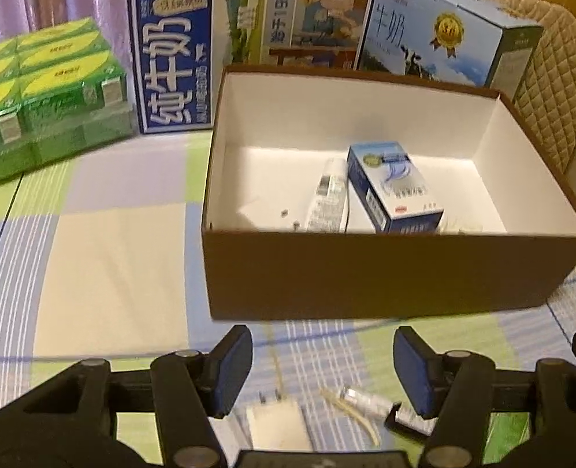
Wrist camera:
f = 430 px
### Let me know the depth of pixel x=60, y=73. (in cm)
It's roughly 45 cm from the lens.

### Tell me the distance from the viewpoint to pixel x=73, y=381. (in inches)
It's roughly 3 in from the lens.

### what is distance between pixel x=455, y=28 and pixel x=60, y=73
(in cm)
Estimated: 48 cm.

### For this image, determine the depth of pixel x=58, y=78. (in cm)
Somewhere near 44 cm.

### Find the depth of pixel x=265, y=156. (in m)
That's 0.52 m.

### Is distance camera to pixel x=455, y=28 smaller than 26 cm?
No

